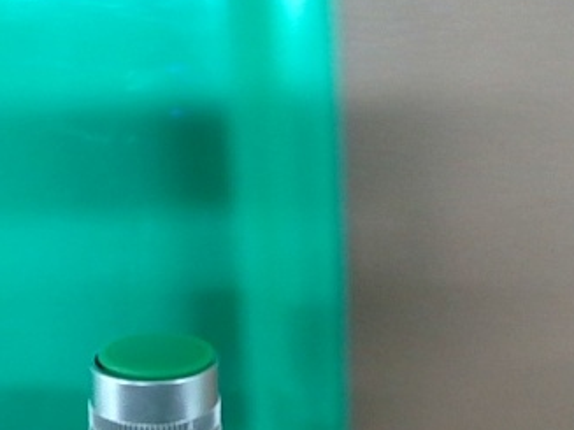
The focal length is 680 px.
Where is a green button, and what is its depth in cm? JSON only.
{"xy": [148, 355], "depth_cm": 14.3}
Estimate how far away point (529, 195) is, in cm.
20.1
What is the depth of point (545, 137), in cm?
19.6
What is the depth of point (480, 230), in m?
0.20
